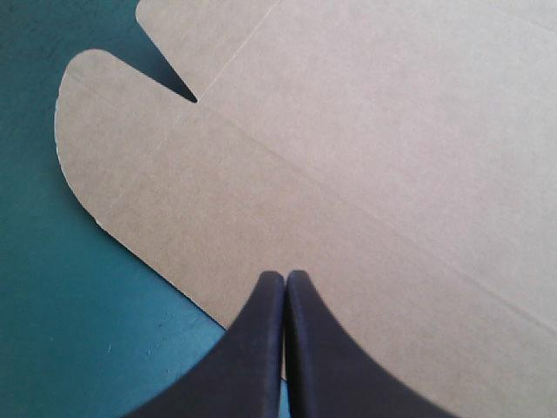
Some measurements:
**Question:** Camera distance of the spot at 262,341? Roughly is fine. Use a full sentence.
**Answer:** From the lens, the spot at 262,341 is about 8 centimeters away.

**Question:** what is distance of the spot at 159,236 to the camera
Roughly is fine. Use a full sentence.
**Answer:** From where the picture was taken, the spot at 159,236 is about 27 centimeters away.

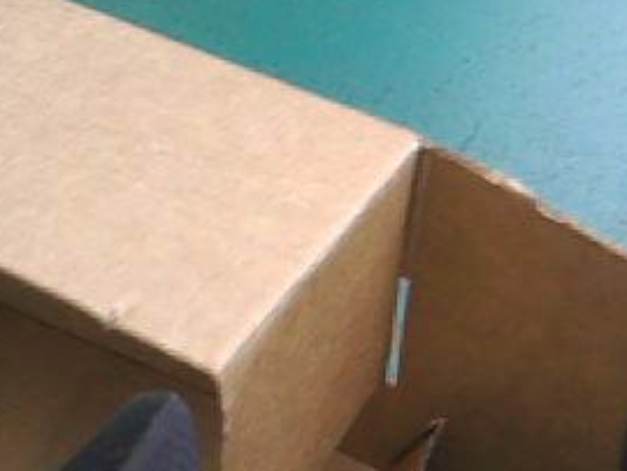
**Question:** Camera distance of the spot at 479,40? Roughly is fine. Use a full sentence.
**Answer:** From the lens, the spot at 479,40 is about 54 centimeters away.

**Question:** what is distance of the spot at 502,284 to the camera
Roughly is fine. Use a full sentence.
**Answer:** From where the picture was taken, the spot at 502,284 is about 31 centimeters away.

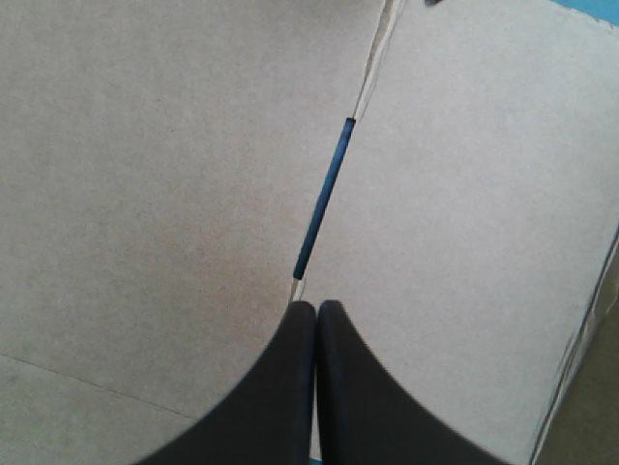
**Question:** Camera distance of the spot at 548,90? Roughly is fine. Use a full sentence.
**Answer:** From the lens, the spot at 548,90 is about 17 centimeters away.

**Question:** what is distance of the spot at 591,341 to the camera
Roughly is fine. Use a full sentence.
**Answer:** From where the picture was taken, the spot at 591,341 is about 17 centimeters away.

